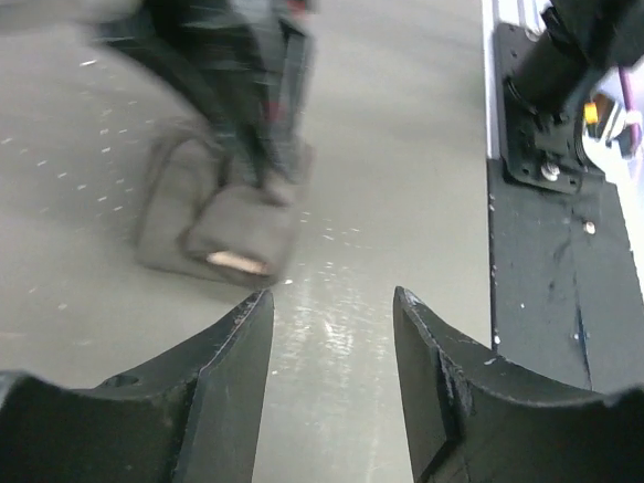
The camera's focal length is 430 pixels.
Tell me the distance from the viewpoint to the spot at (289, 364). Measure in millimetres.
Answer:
243 millimetres.
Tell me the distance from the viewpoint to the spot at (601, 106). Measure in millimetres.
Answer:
396 millimetres.
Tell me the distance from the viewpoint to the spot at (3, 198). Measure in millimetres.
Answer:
259 millimetres.
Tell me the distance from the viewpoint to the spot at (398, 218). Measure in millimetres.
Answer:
304 millimetres.
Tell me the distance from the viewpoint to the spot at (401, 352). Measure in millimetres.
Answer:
128 millimetres.
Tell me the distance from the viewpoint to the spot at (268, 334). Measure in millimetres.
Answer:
140 millimetres.
